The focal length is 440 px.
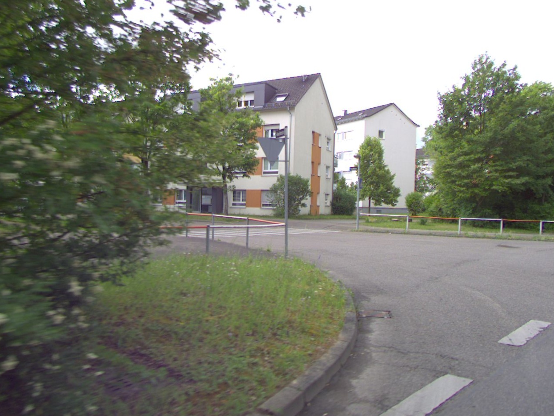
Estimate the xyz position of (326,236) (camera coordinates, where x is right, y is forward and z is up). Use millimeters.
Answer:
(2230, 20748, -1249)

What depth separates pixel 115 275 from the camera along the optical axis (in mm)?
6378

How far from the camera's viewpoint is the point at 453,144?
1207 inches

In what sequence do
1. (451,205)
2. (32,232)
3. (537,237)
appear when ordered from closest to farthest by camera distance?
(32,232) → (537,237) → (451,205)

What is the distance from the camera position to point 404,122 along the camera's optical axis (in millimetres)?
66219

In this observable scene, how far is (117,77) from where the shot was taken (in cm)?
257

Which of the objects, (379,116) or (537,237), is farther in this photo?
(379,116)

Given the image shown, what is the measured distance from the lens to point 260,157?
38250 millimetres

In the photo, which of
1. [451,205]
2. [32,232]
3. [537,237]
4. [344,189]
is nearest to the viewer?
[32,232]

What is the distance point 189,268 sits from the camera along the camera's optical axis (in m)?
7.59

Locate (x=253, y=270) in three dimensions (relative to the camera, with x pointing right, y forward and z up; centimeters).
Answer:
(-41, 744, -103)

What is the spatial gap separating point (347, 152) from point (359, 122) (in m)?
4.53

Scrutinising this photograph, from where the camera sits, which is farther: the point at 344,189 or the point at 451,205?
the point at 344,189

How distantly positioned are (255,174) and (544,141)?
20.5 metres

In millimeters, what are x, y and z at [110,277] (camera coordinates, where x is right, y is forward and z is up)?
(-2521, 6358, -1013)

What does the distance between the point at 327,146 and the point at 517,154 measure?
18510mm

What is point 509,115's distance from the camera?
1149 inches

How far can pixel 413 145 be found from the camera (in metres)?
67.4

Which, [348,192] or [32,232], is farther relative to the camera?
[348,192]

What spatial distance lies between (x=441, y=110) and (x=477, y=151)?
146 inches

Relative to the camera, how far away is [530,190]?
35.8m

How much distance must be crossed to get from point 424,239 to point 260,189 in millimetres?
19684

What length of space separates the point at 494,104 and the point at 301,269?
984 inches
